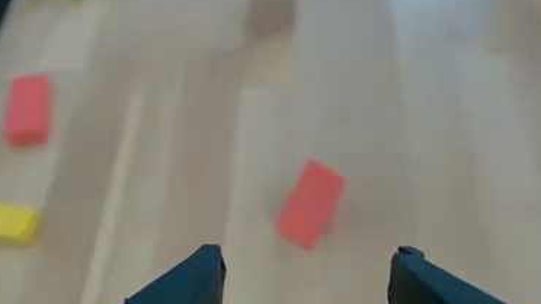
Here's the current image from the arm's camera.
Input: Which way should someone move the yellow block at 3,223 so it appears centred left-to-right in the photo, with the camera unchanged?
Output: right
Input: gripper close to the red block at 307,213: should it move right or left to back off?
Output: left
